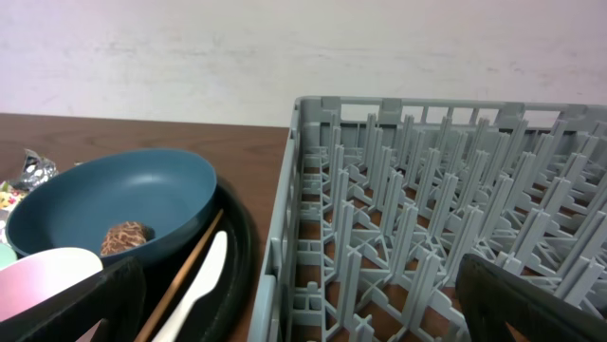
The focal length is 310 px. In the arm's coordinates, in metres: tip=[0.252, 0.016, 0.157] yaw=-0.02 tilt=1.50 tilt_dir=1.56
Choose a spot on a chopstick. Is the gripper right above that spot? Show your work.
Chopstick: at (161, 309)
Going straight down, the gripper lands: below the picture
Error right in the picture ≈ -0.122 m
Error up in the picture ≈ 0.105 m
Picture right, in the arm's axes = (cos(yaw), sin(yaw)) = (cos(-0.02), sin(-0.02)) = (1.000, -0.020)
Picture up, in the arm's axes = (-sin(yaw), cos(yaw)) = (0.020, 1.000)
Move = error right × picture right + error up × picture up = -0.122 × (1.000, -0.020) + 0.105 × (0.020, 1.000) = (-0.120, 0.107) m
Goal = tip + move = (0.252, 0.016) + (-0.120, 0.107) = (0.132, 0.123) m
Distance to move = √((-0.120)² + 0.107²) = 0.161 m
Lined up (within 0.02 m)? 0.161 ≥ 0.02, so no
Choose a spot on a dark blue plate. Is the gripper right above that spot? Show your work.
Dark blue plate: at (148, 186)
Going straight down, the gripper lands: below the picture
Error right in the picture ≈ -0.208 m
Error up in the picture ≈ 0.280 m
Picture right, in the arm's axes = (cos(yaw), sin(yaw)) = (cos(-0.02), sin(-0.02)) = (1.000, -0.020)
Picture up, in the arm's axes = (-sin(yaw), cos(yaw)) = (0.020, 1.000)
Move = error right × picture right + error up × picture up = -0.208 × (1.000, -0.020) + 0.280 × (0.020, 1.000) = (-0.202, 0.284) m
Goal = tip + move = (0.252, 0.016) + (-0.202, 0.284) = (0.050, 0.300) m
Distance to move = √((-0.202)² + 0.284²) = 0.349 m
Lined up (within 0.02 m)? 0.349 ≥ 0.02, so no
